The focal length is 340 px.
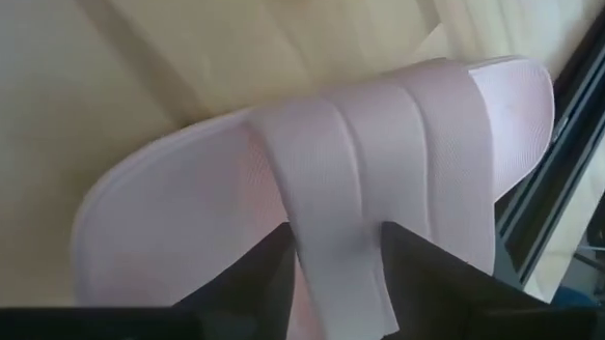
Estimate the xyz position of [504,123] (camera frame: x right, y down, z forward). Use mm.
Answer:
(114, -26, 186)

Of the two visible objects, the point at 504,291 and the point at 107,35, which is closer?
the point at 504,291

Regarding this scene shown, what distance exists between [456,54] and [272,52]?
121 millimetres

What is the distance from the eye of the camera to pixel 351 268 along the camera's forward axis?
4.32 inches

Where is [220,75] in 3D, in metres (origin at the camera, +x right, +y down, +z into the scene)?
(-0.031, -0.035, 0.127)

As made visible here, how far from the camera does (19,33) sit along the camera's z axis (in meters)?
0.095

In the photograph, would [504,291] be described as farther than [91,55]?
No

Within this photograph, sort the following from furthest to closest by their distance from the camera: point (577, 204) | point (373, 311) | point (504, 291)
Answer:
point (577, 204) → point (373, 311) → point (504, 291)

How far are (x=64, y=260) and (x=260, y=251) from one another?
67mm

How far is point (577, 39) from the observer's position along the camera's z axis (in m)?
0.285

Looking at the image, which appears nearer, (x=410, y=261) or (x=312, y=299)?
(x=410, y=261)

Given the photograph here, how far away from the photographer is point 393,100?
0.109 meters

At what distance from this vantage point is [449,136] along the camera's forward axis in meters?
0.112

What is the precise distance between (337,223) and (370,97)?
4.2 cm

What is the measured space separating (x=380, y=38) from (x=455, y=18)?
2.41 inches

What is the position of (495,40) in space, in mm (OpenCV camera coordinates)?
(128, -85, 218)

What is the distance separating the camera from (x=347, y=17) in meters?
0.155

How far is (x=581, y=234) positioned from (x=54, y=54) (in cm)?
44.5

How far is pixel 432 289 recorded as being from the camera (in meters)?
0.071

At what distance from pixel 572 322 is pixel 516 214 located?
9.43 inches

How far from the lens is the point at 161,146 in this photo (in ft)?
0.324

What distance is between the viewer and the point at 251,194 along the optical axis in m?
0.116

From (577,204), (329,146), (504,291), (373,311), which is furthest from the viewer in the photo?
(577,204)
